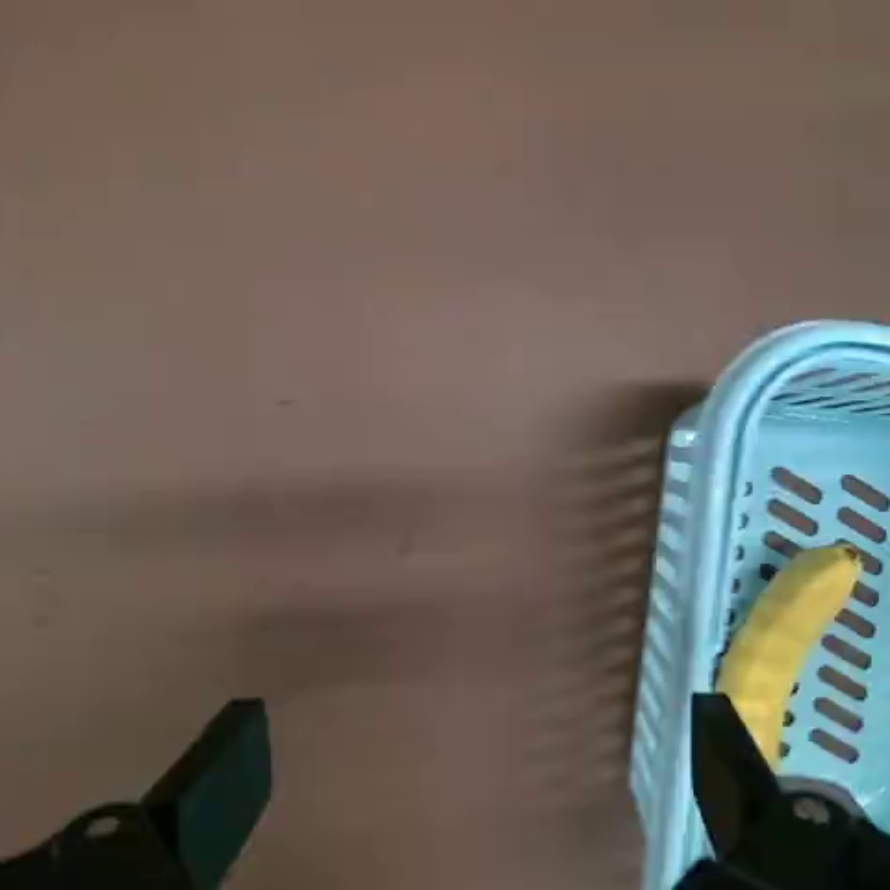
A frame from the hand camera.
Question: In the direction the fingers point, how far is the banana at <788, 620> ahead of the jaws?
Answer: 20 cm

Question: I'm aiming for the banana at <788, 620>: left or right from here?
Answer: Right

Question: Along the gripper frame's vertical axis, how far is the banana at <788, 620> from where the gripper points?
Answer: Down 5 cm

